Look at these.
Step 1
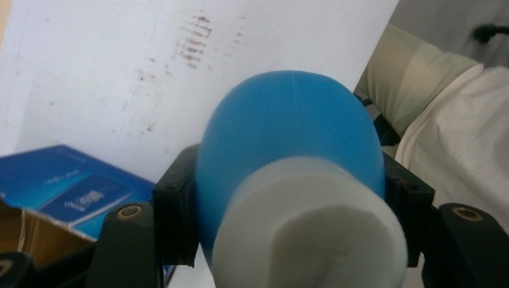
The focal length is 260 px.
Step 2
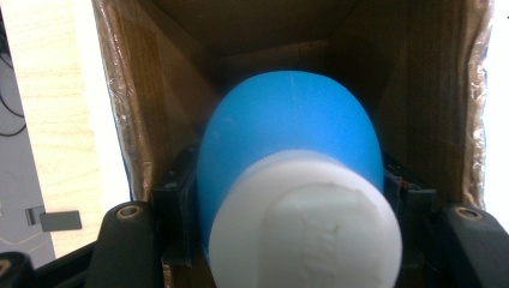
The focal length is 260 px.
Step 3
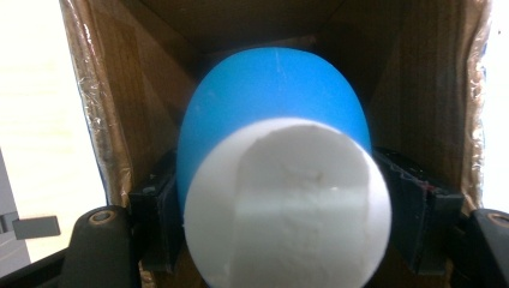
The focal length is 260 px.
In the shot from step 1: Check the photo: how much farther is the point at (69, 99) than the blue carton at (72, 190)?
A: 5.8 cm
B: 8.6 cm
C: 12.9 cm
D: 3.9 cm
B
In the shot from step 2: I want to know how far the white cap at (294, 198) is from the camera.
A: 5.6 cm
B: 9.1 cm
A
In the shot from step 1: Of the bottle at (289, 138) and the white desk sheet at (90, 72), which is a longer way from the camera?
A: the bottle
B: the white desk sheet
B
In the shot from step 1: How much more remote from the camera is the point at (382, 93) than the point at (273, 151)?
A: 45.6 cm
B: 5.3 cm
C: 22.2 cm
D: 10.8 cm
A
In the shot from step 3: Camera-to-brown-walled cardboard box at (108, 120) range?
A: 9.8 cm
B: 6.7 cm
B
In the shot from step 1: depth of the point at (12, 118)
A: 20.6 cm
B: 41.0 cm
B
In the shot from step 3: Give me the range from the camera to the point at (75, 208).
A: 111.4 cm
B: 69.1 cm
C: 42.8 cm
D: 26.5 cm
D
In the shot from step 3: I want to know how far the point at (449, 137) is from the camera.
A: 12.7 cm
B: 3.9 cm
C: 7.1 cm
C
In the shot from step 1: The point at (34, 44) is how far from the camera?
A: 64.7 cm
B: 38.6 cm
B
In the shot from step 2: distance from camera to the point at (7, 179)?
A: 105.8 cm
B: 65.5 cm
A
